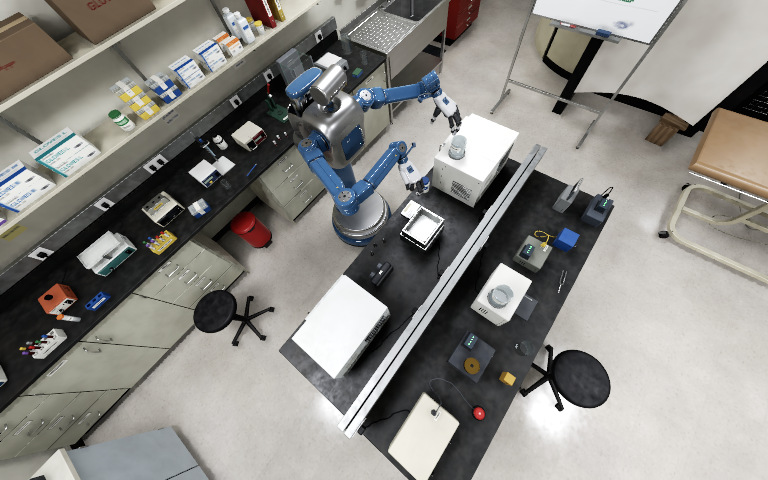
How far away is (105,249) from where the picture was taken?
1.876 metres

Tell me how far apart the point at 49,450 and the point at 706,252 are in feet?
18.278

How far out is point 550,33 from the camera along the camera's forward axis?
11.560 feet

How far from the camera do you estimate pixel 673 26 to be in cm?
239.9

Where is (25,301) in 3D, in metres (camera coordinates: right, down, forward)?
(-2.495, 0.428, 1.906)

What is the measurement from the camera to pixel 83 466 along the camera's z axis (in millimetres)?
1534

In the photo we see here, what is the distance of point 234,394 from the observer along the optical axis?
7.727 ft

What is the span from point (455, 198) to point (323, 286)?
5.028ft

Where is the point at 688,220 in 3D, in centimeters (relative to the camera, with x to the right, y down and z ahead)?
(291.9, -18.7, 262.5)

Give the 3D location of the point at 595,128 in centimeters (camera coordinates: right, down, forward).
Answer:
(246.8, -130.1, 319.6)

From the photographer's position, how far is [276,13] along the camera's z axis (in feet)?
6.774

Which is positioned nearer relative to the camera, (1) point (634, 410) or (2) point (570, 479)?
(2) point (570, 479)

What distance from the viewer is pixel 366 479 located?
6.646 feet

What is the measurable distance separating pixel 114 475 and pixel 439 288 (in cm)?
219.0

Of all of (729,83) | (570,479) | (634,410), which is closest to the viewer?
(570,479)

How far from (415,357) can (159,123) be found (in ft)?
8.052

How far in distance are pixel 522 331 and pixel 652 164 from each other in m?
2.839

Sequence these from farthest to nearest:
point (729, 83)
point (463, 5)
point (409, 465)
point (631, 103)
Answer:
point (463, 5) → point (631, 103) → point (729, 83) → point (409, 465)

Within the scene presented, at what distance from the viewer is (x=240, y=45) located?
1956mm

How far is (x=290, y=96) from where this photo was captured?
61.19 inches

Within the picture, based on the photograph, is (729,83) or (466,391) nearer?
(466,391)

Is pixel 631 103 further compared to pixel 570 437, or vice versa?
pixel 631 103

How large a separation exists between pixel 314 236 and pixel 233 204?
3.046ft
